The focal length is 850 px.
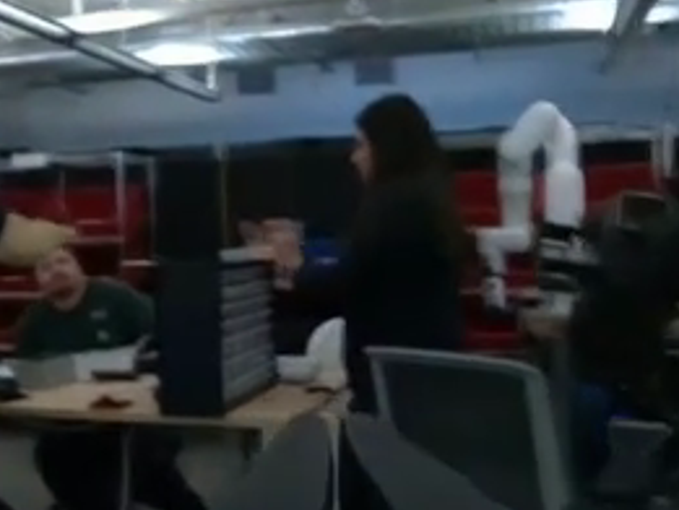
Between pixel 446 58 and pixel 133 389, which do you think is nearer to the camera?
pixel 133 389

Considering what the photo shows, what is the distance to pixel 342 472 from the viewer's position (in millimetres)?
96

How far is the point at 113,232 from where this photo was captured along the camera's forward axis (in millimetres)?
5314

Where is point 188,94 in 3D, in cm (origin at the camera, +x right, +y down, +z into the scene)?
(-98.7, -103.1, 547.3)

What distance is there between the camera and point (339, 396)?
8.513 feet

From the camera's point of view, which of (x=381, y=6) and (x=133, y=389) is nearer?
(x=133, y=389)

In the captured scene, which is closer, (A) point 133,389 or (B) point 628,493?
(B) point 628,493

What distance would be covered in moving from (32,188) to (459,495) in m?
5.694

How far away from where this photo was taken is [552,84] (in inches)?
209.32

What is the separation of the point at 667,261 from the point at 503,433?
1098mm

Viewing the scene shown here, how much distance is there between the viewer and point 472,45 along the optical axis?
17.673ft

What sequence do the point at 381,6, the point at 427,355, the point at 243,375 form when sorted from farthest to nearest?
1. the point at 381,6
2. the point at 243,375
3. the point at 427,355

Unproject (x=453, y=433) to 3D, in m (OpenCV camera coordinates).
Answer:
(0.241, 0.382, 1.807)

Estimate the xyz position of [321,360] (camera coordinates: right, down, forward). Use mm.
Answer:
(-67, 356, 2828)

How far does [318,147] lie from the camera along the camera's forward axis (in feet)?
17.503

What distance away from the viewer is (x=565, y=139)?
2.425 meters

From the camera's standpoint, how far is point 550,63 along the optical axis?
5.331 m

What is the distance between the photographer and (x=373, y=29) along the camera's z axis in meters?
5.311

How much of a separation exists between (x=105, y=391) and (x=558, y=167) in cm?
150.5

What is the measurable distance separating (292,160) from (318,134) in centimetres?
23.9

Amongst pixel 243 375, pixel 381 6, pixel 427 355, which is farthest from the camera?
pixel 381 6

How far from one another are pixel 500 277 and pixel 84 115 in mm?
3686

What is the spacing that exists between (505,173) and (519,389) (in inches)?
39.88
